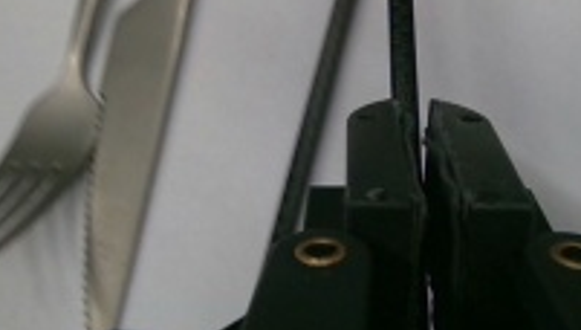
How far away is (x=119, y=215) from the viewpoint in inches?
6.35

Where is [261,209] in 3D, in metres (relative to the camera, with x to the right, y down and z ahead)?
(-0.006, 0.010, 0.154)

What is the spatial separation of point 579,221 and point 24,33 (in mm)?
161

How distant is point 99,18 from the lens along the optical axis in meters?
0.188

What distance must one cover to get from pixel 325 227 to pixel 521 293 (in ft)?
0.085

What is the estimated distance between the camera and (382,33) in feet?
0.548

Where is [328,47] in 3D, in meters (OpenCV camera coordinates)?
(0.010, -0.032, 0.168)

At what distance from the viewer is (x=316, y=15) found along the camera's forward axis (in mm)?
173

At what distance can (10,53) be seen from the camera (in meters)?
0.189

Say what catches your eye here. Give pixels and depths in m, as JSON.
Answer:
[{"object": "steel knife", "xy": [148, 65], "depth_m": 0.177}]

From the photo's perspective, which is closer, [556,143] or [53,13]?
[556,143]

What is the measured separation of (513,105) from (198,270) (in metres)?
0.085

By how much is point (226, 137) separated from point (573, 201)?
0.086 m

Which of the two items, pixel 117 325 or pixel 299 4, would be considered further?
pixel 299 4

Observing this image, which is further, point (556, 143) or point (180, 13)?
point (180, 13)

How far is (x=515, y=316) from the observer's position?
72 millimetres

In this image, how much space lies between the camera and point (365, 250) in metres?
0.070

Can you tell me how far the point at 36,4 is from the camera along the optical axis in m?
0.194
